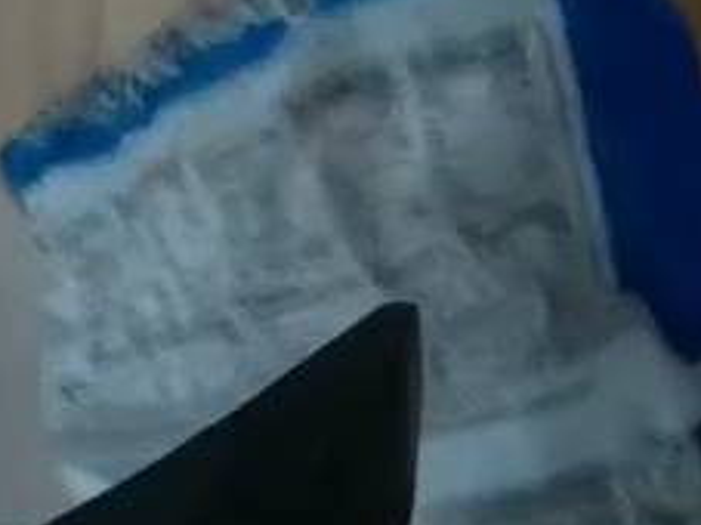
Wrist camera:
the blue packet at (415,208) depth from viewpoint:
11.0cm
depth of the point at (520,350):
10.9cm
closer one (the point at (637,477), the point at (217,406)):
the point at (637,477)
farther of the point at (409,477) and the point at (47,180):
the point at (47,180)
